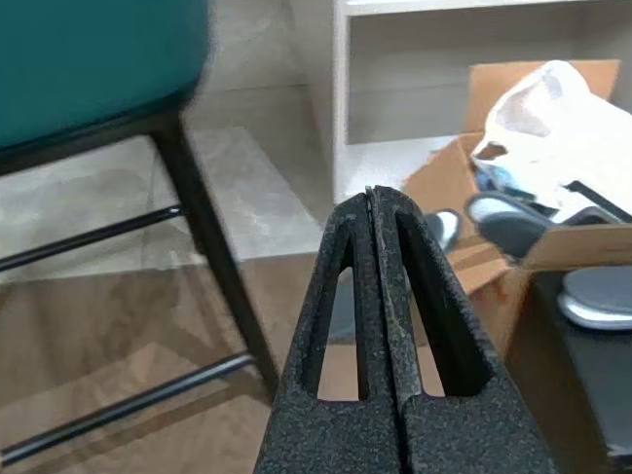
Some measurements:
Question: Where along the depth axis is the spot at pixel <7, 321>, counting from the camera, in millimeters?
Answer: 1066

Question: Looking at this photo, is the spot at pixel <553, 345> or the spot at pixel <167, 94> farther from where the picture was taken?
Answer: spot at pixel <553, 345>

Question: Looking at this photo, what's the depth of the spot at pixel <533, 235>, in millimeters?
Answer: 775

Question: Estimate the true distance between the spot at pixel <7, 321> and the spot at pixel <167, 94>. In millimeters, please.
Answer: 716

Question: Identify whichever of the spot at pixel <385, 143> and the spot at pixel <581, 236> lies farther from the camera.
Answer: spot at pixel <385, 143>

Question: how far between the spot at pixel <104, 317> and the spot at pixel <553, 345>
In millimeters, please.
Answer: 714

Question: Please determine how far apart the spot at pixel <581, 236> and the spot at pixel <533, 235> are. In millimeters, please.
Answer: 71

